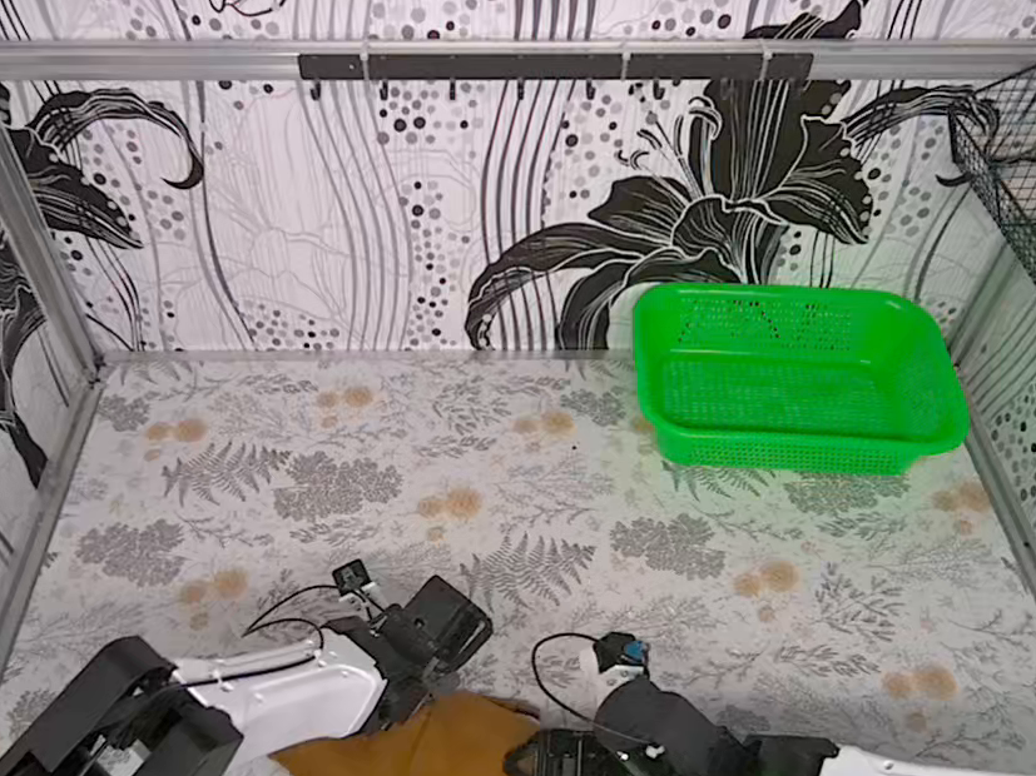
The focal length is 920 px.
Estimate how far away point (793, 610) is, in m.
0.991
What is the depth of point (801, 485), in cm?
110.3
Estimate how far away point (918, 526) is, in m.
1.063
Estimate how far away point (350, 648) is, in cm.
65.7
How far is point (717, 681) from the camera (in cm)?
94.2
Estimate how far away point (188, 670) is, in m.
0.521
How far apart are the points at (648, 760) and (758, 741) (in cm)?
8.8
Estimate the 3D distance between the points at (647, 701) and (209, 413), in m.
0.740
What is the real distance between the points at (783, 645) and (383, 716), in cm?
48.9
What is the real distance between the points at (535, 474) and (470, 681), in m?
0.280
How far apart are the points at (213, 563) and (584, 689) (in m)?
0.435
